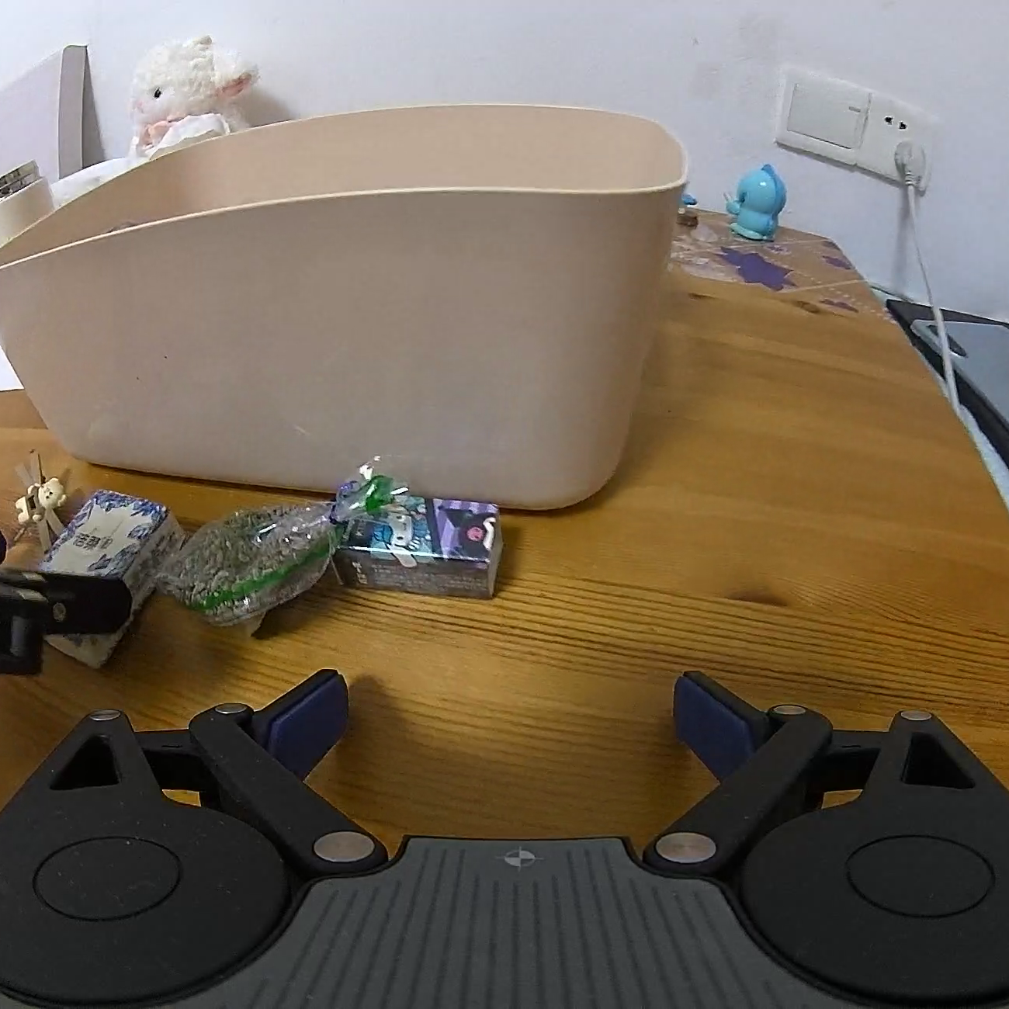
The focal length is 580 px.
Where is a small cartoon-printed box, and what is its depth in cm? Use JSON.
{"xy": [425, 544], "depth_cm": 17.1}
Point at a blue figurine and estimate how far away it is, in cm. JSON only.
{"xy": [757, 208], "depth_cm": 41.5}
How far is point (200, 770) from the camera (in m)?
0.079
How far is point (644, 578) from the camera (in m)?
0.193
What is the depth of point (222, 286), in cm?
13.2
